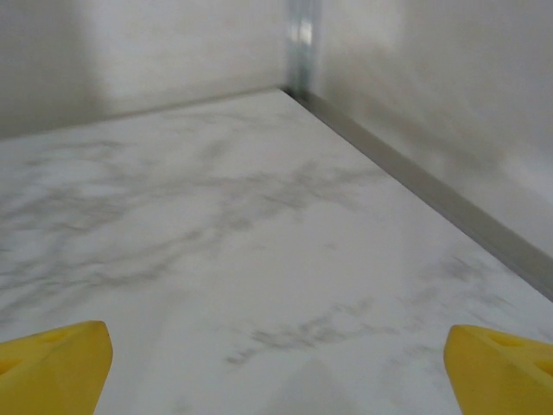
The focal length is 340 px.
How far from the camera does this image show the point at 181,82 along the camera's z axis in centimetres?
46.1

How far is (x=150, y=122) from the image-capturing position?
0.408 m

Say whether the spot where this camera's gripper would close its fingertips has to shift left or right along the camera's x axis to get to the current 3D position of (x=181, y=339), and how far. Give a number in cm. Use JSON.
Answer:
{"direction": "left", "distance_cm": 5.6}

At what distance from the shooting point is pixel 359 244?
25.5 cm

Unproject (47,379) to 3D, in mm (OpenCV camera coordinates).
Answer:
(-47, 35, 69)

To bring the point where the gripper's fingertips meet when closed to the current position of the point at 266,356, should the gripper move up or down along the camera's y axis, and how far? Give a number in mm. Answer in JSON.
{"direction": "down", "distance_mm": 45}

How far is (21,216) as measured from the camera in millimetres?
276

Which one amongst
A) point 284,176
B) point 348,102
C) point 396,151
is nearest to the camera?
point 284,176

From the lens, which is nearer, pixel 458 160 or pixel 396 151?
pixel 458 160

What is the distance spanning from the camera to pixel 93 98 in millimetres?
424

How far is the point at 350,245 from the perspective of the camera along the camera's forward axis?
10.04 inches

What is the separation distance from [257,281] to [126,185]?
0.543ft

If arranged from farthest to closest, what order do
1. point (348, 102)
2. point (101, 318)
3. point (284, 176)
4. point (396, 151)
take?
1. point (348, 102)
2. point (396, 151)
3. point (284, 176)
4. point (101, 318)

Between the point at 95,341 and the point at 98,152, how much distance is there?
1.041ft

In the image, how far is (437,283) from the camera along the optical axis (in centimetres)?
22.8

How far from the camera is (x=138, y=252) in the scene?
0.248 meters

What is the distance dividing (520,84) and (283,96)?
285 mm

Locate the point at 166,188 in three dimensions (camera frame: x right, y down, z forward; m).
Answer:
(-0.099, -0.019, 0.307)

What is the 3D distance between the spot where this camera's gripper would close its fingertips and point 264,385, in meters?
0.101

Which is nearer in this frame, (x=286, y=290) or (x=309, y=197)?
(x=286, y=290)

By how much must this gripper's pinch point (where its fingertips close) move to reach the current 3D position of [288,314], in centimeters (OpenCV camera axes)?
(0.7, 2.8, 11.6)

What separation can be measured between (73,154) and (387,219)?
31.7 centimetres

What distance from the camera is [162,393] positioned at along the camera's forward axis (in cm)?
17.3

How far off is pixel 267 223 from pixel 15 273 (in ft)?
0.590

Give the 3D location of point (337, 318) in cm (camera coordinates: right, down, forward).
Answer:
(3.7, 6.6, 20.8)

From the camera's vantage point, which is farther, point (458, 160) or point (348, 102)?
point (348, 102)

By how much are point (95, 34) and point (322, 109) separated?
0.973 feet
